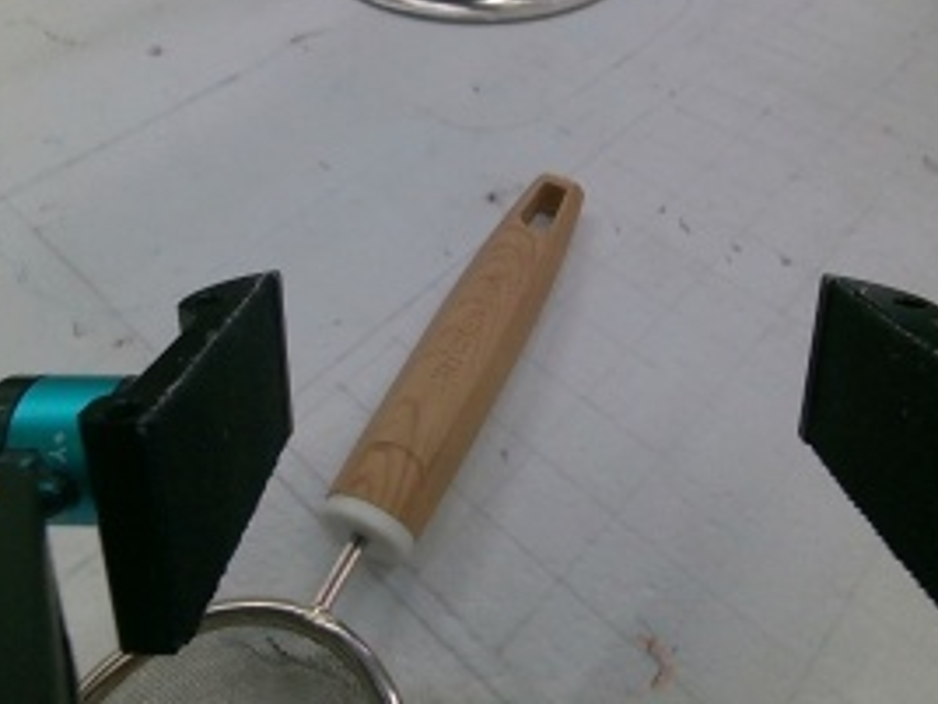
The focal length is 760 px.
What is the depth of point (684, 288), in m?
0.217
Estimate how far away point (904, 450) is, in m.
0.084
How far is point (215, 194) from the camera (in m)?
0.242
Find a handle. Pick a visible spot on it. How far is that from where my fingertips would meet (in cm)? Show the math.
Where the fingertips would meet: pixel (537, 334), depth ≈ 11.4 cm
Handle: pixel (467, 362), depth ≈ 17.9 cm
Forward = object depth − fingertip depth = 17.9 − 11.4 = 6.5 cm
Right of the fingertips ≈ -1.1 cm
Down from the fingertips ≈ 1.1 cm
Straight-line distance = √(forward² + right² + down²) = √(6.5² + (-1.1)² + 1.1²) = 6.7 cm
